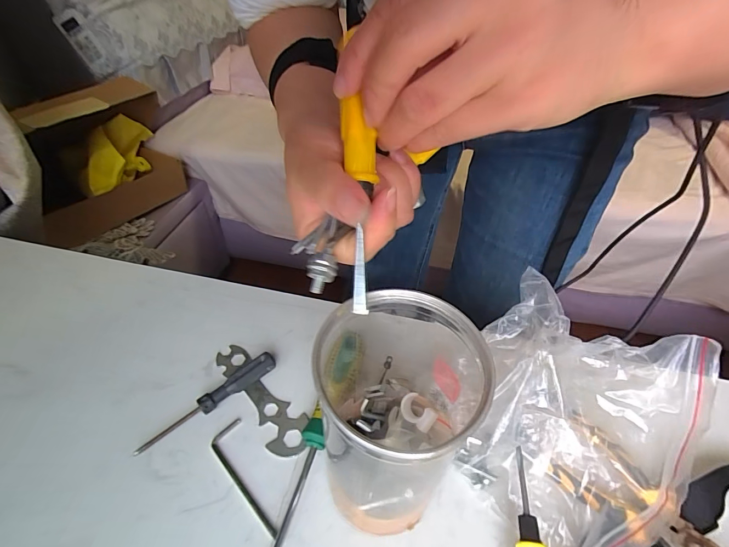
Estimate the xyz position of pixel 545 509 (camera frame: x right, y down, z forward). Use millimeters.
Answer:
(130, 170, 268)

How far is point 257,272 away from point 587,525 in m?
1.17

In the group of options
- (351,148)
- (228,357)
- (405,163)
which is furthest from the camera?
(228,357)

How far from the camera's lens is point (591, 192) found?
1.277ft

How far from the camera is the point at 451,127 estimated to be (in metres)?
0.15

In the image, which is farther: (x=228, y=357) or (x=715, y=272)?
(x=715, y=272)

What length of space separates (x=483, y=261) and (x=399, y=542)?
335mm

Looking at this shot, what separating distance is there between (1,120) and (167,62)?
2.171ft

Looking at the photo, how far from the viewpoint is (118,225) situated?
845 mm

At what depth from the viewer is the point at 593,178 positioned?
0.38m

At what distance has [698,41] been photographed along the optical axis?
14.2cm

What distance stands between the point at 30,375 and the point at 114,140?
70.1 cm

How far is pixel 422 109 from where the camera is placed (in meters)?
0.14

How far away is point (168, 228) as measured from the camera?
3.048 ft

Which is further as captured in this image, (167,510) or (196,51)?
(196,51)

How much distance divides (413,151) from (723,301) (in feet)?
3.55

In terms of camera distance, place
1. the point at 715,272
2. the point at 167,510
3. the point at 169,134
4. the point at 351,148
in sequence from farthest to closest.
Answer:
the point at 169,134 → the point at 715,272 → the point at 167,510 → the point at 351,148

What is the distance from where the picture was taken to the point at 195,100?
117.5cm

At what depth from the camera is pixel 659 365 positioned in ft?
0.93

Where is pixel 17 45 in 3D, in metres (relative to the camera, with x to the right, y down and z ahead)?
(-0.835, -0.549, 0.899)

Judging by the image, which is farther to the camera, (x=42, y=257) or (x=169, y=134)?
(x=169, y=134)

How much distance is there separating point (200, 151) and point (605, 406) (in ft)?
3.48

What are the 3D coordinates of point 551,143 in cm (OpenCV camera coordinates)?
(19.6, -13.6, 39.2)
